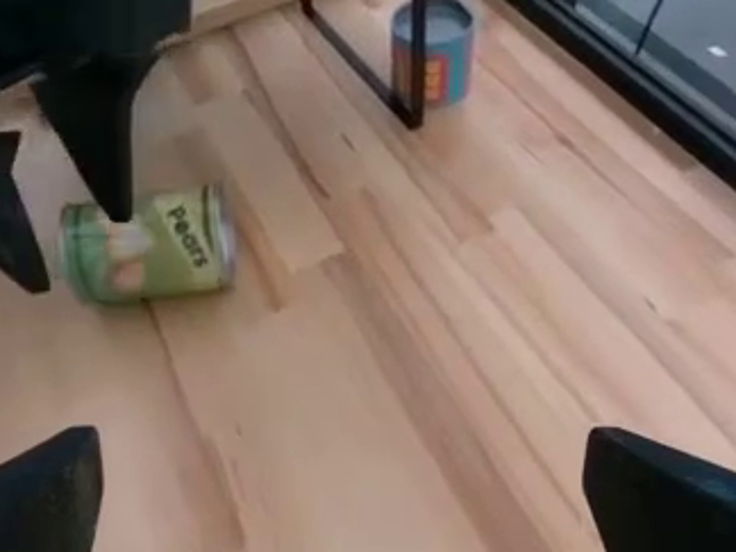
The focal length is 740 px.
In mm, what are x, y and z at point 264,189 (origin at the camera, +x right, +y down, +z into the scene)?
(-77, -63, 545)

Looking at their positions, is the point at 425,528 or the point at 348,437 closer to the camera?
the point at 425,528

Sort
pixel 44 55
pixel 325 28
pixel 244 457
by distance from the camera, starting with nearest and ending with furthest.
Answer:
pixel 44 55, pixel 244 457, pixel 325 28

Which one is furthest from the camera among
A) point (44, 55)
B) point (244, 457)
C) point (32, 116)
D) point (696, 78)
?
point (696, 78)

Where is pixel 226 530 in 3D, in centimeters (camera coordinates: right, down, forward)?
(-7.5, 13.5, 37.7)

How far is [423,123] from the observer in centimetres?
58.7

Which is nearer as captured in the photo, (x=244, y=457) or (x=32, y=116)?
(x=244, y=457)

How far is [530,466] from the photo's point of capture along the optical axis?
400 mm

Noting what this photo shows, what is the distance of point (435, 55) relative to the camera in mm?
560

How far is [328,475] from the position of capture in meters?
0.40

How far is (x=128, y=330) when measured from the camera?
466 mm

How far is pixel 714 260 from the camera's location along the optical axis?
49.1cm

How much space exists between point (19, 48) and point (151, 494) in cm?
24.2

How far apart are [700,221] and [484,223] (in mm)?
138

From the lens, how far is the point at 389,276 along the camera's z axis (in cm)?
49.0

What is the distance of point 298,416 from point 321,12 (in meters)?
0.42

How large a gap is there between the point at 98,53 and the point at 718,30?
2.24 m

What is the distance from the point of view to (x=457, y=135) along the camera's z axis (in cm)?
57.7

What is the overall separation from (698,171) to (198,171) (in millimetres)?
357

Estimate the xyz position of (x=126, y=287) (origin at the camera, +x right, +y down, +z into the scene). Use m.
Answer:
(-0.153, 0.007, 0.453)

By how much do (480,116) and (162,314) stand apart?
288mm

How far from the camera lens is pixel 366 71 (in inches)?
24.81

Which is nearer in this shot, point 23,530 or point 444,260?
point 23,530
